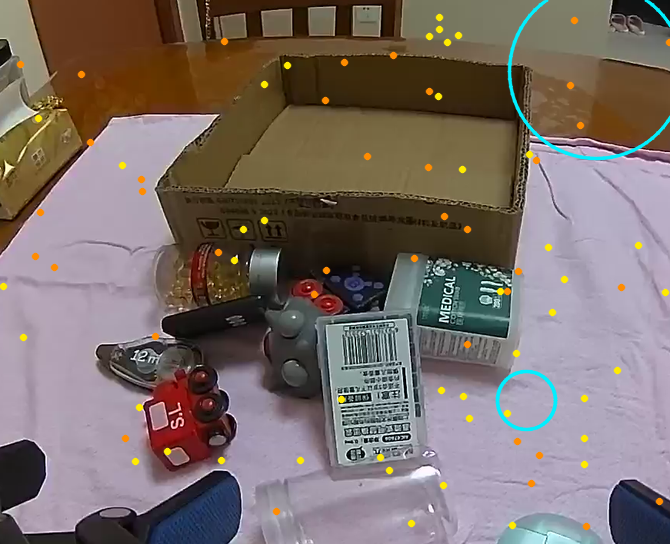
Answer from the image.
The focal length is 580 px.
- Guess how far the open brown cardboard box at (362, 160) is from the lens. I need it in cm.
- It's about 50.0 centimetres away.
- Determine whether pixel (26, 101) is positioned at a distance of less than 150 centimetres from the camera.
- yes
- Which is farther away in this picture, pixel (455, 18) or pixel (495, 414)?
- Pixel (455, 18) is more distant.
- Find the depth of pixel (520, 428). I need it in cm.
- About 31.0 centimetres from the camera.
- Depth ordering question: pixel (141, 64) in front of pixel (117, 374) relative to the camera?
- no
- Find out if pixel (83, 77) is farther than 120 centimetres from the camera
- no
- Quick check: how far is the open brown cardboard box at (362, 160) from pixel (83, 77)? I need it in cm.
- They're about 56.0 centimetres apart.
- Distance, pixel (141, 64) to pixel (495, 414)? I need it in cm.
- approx 73.0 centimetres
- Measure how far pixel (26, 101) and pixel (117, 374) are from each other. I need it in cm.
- About 43.3 centimetres, straight-line.
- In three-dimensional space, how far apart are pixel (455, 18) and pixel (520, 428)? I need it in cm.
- Somewhere around 209.8 centimetres.
